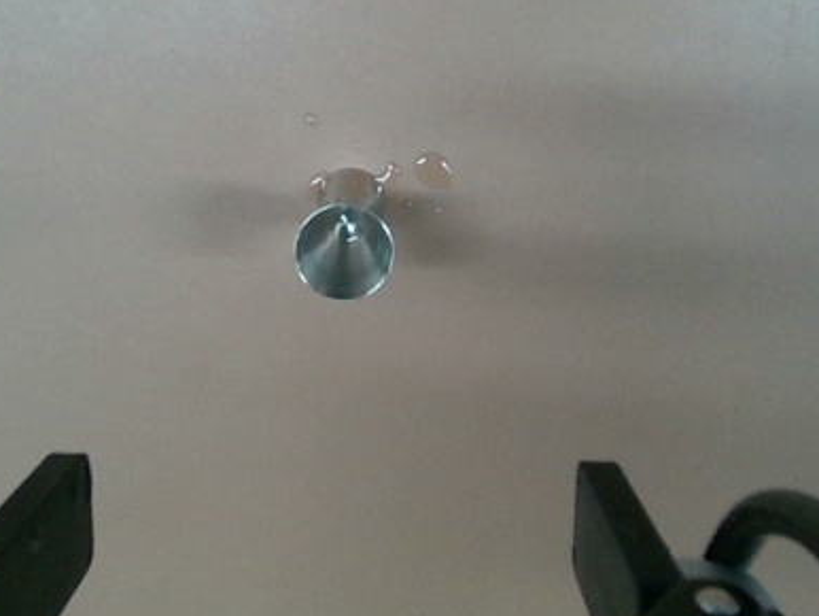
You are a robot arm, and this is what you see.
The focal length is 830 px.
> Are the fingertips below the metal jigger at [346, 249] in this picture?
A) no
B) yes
B
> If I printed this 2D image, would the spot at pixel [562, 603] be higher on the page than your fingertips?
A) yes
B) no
B
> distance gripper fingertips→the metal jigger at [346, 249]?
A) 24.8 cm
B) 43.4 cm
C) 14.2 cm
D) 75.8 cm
A
